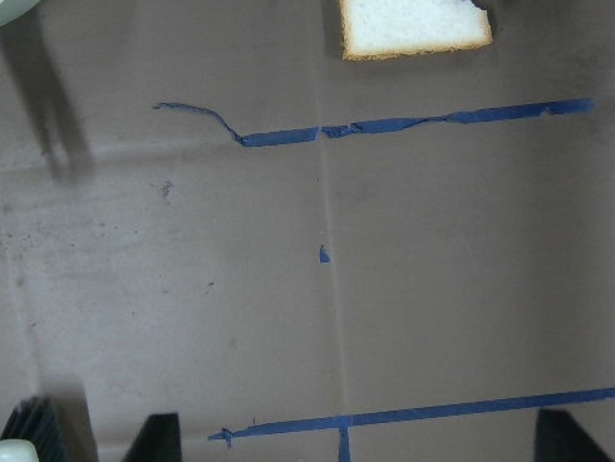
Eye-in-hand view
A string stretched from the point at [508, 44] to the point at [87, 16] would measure 12.3 in.
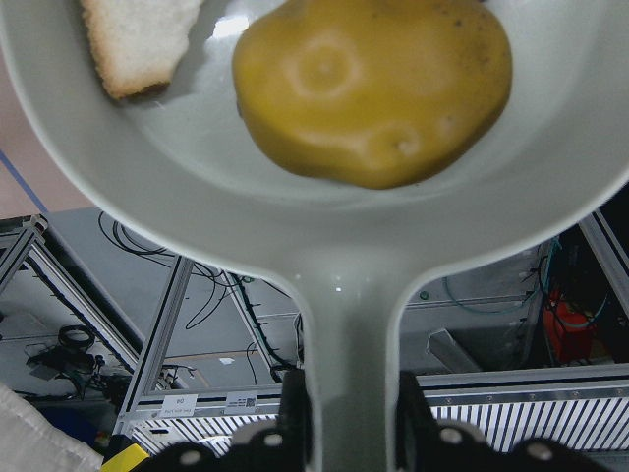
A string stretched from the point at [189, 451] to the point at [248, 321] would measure 72.8 in.
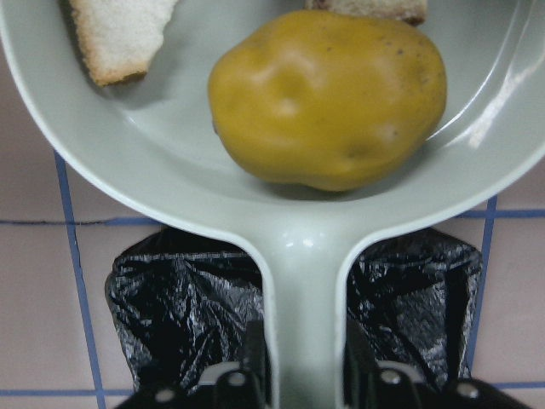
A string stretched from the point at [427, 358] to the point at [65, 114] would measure 15.9 in.
